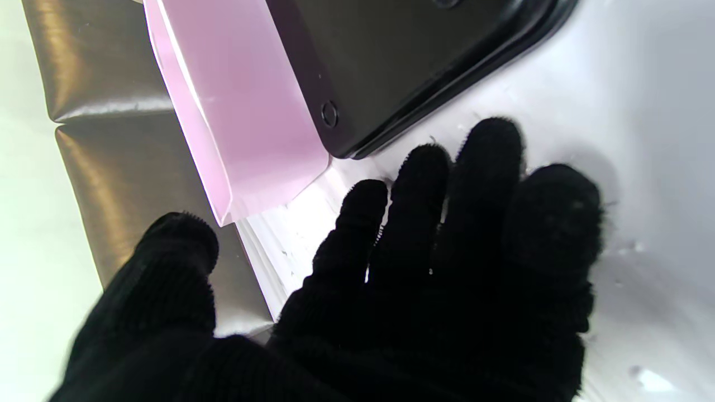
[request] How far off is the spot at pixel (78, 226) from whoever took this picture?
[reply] Approx. 427 mm
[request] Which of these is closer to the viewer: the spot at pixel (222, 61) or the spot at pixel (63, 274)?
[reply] The spot at pixel (222, 61)
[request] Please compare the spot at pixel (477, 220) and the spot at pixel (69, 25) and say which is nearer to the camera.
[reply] The spot at pixel (477, 220)
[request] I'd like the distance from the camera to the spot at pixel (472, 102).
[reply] Approx. 101 mm
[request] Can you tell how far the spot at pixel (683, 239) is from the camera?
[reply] Approx. 68 mm
